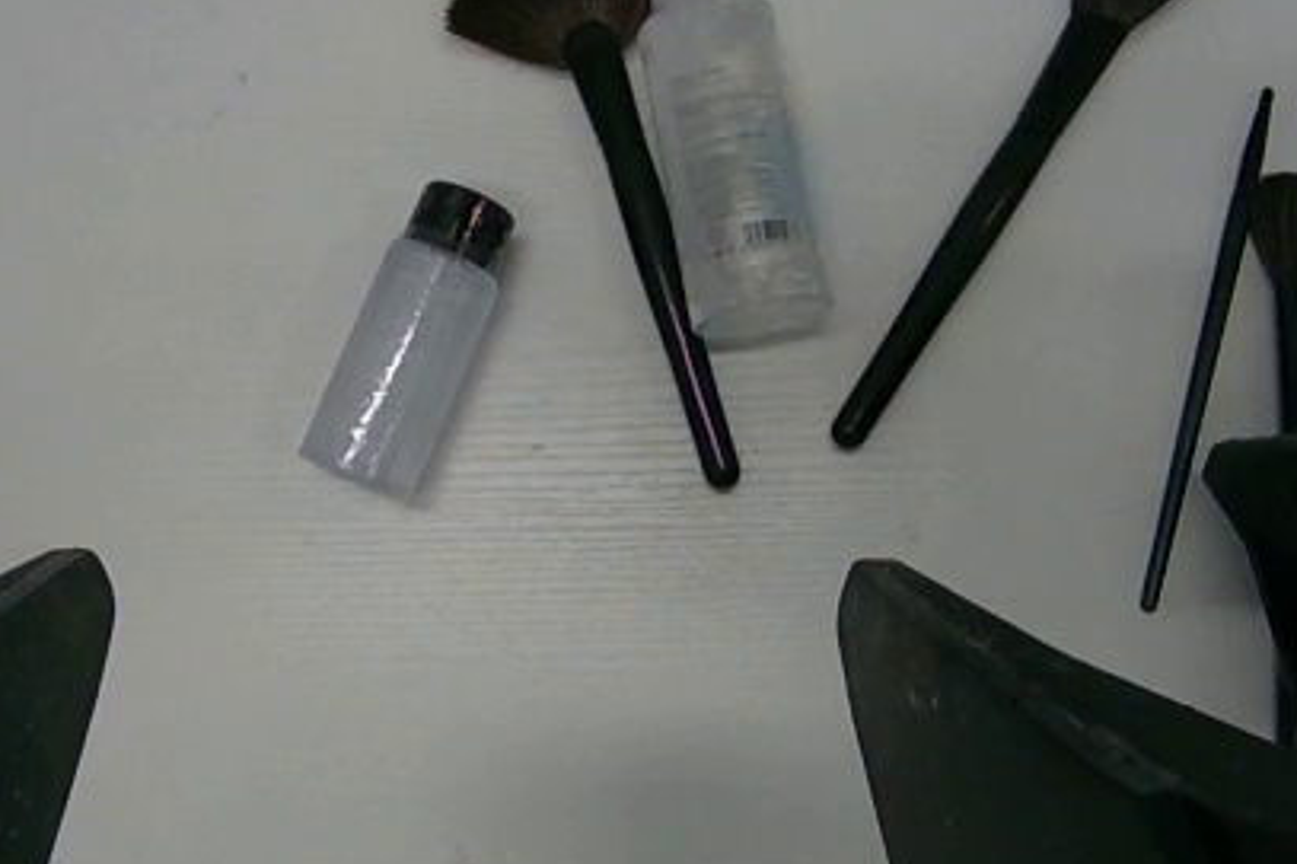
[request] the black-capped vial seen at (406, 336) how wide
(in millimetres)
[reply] 37
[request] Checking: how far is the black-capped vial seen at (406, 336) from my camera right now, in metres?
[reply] 0.353
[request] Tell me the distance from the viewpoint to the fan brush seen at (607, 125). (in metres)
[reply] 0.379
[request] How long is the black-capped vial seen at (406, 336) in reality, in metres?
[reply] 0.090
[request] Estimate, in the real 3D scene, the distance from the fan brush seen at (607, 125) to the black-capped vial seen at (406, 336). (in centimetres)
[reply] 9.2
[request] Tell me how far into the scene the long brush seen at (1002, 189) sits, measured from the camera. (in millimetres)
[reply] 360
